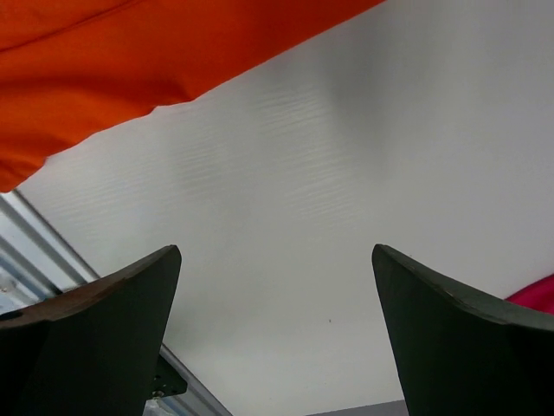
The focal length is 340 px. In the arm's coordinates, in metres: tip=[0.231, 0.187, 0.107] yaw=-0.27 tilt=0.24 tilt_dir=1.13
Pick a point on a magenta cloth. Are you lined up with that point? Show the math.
Magenta cloth: pixel (537, 296)
Spot straight below the gripper: (270, 152)
Gap right in the picture ≈ 0.252 m
Gap up in the picture ≈ -0.152 m
Picture right, in the arm's axes = (cos(yaw), sin(yaw)) = (cos(-0.27), sin(-0.27)) = (0.964, -0.267)
Picture up, in the arm's axes = (-sin(yaw), cos(yaw)) = (0.267, 0.964)
Move = gap right · picture right + gap up · picture up = 0.252 · (0.964, -0.267) + (-0.152) · (0.267, 0.964) = (0.202, -0.214) m
Target = tip + move = (0.231, 0.187) + (0.202, -0.214) = (0.433, -0.027) m
Length of the move = √(0.202² + (-0.214)²) = 0.294 m
Lined up (within 0.02 m)? 0.294 ≥ 0.02, so no
